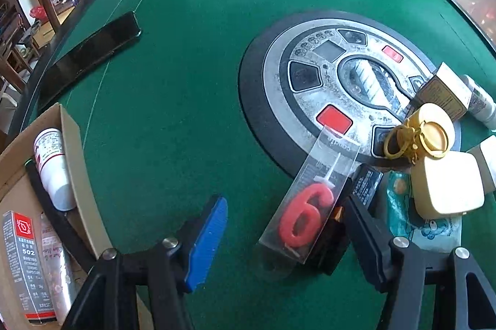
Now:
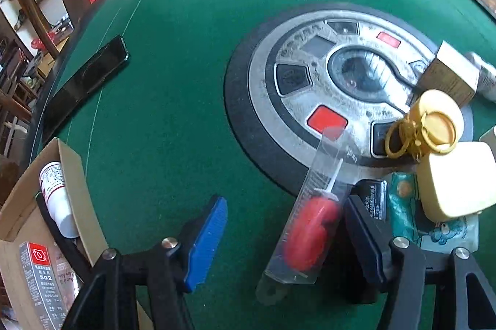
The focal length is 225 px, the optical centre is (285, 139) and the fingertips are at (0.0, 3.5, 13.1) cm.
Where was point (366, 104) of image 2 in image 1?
[369, 109]
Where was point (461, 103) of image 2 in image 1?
[454, 118]
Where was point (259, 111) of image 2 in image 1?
[272, 102]
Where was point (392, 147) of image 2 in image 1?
[390, 149]
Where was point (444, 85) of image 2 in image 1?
[440, 101]
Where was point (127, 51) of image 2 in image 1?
[140, 27]
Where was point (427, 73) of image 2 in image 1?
[426, 88]
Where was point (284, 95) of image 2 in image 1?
[296, 91]
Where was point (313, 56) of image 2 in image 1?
[324, 59]
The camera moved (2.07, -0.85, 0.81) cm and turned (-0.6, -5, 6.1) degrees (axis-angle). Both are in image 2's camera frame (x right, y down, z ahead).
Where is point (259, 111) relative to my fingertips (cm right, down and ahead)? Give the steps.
Same point in image 1: (272, 102)
Lens distortion: small
Without the rotation = (272, 102) rotated by (0.6, 5, -6.1) degrees = (288, 100)
Parallax in x = 288 − 259 = 29 px
Pixels from centre = 288 − 285 = 3 px
Depth = (focal length × move right − pixels from centre × move ahead) ÷ parallax = (225 × 2.07 − 3 × 0.81) ÷ 29 = (465.75 − 2.43) ÷ 29 = 463.32 ÷ 29 = 16.0 cm
Right of the camera = (x − centre x) × depth ÷ focal length = (259 − 285) × 16.0 ÷ 225 = -1.8 cm
Down from the camera = (y − centre y) × depth ÷ focal length = (111 − 139) × 16.0 ÷ 225 = -2.0 cm
Offset = (right, down, depth) − fingertips = (-1.8, -2.0, 16.0) − (0.0, 3.5, 13.1) = (-1.8, -5.5, 2.9) cm
Between the fingers? no
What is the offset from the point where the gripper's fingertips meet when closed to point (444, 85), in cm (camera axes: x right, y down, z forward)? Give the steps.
Same point in image 1: (440, 101)
Lens distortion: large, but it has little effect on this depth
Without the rotation = (440, 101) rotated by (0.6, 5, -6.1) degrees = (466, 77)
Parallax in x = 466 − 444 = 22 px
Pixels from centre = 466 − 285 = 181 px
Depth = (focal length × move right − pixels from centre × move ahead) ÷ parallax = (225 × 2.07 − 181 × 0.81) ÷ 22 = (465.75 − 146.61) ÷ 22 = 319.14 ÷ 22 = 14.5 cm
Right of the camera ≈ 13.0 cm
Down from the camera ≈ -4.4 cm
Offset = (right, down, depth) − fingertips = (13.0, -4.4, 14.5) − (0.0, 3.5, 13.1) = (13.0, -7.9, 1.4) cm
Between the fingers? no
